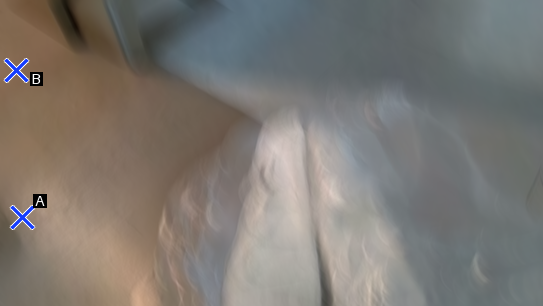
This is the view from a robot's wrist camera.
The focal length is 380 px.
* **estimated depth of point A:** 0.90 m
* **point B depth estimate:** 1.26 m
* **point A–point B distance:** 0.62 m
